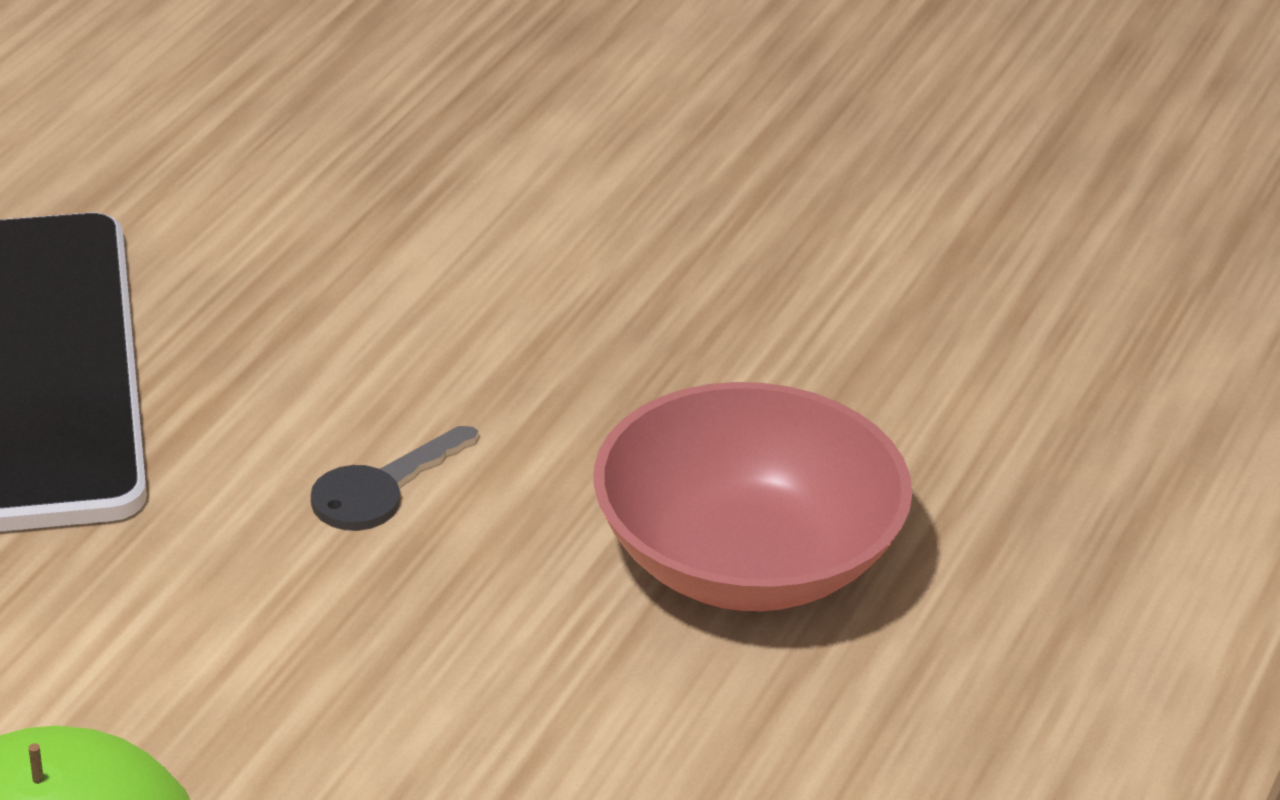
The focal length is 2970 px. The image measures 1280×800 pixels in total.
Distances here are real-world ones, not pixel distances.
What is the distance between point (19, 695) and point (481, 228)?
24.6 cm

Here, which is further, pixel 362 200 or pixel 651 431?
pixel 362 200

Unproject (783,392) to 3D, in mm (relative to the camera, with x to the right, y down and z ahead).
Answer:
(41, -2, 845)

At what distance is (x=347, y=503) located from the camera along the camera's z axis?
32.98 inches

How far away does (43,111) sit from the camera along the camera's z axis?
997 millimetres

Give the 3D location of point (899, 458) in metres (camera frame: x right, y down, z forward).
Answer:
(0.072, 0.016, 0.823)

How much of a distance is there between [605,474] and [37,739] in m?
0.198

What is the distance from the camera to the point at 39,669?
0.785 meters

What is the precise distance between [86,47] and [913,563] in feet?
1.226

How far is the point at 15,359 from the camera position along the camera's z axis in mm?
876

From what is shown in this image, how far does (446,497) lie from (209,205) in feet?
0.542

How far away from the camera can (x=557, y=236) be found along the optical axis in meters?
0.950

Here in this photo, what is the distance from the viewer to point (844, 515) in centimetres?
83.3

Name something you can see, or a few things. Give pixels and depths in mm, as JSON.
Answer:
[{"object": "bowl", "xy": [752, 493], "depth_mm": 846}]

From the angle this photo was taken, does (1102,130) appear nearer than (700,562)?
No

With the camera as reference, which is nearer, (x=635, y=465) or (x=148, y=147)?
(x=635, y=465)

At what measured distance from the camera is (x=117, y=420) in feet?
2.807

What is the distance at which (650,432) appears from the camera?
2.748ft
